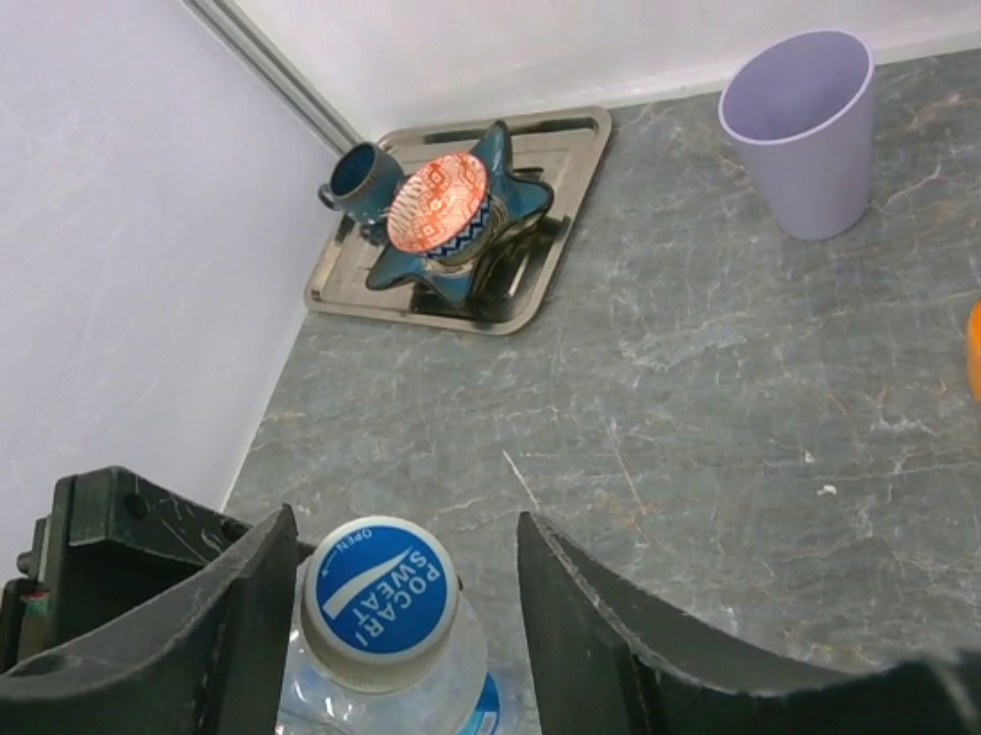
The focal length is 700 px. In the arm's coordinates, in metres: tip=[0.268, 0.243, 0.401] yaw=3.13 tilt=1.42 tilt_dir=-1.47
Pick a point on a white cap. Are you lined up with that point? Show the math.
White cap: at (381, 585)
Where the gripper would land, going straight down: (407, 528)
Offset right in the image ≈ 0.003 m
Offset up in the image ≈ -0.016 m
Image right, in the arm's axes = (cos(yaw), sin(yaw)) = (cos(3.13), sin(3.13)) = (-1.000, 0.012)
Image up, in the arm's axes = (-sin(yaw), cos(yaw)) = (-0.012, -1.000)
Move = offset right * image right + offset up * image up = 0.003 * (-1.000, 0.012) + (-0.016) * (-0.012, -1.000) = (-0.003, 0.016) m
Goal = tip + move = (0.268, 0.243) + (-0.003, 0.016) = (0.265, 0.259) m
Length of the move = sqrt((-0.003)^2 + 0.016^2) = 0.016 m
Lined up (within 0.02 m)? 0.016 < 0.02, so yes
